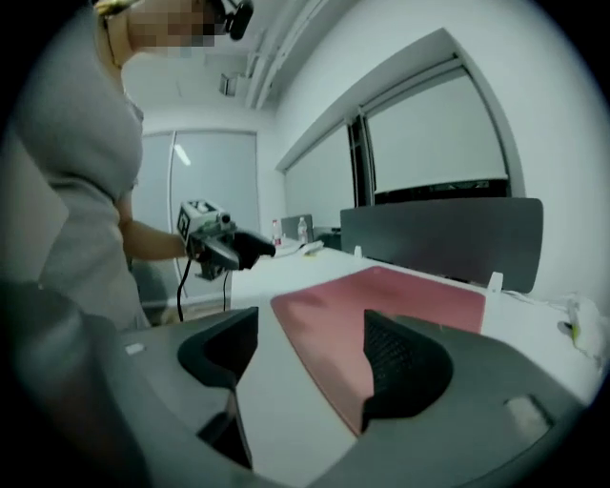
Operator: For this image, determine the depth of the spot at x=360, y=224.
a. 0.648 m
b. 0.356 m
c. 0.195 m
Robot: a
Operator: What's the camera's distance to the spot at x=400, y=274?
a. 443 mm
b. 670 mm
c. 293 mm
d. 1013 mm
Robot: a
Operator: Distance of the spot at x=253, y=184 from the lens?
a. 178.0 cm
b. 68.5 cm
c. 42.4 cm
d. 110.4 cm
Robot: a
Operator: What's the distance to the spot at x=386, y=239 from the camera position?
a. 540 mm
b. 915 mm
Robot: a
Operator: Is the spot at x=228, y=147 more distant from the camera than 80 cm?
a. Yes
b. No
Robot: a
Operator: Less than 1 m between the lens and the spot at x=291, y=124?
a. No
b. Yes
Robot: a
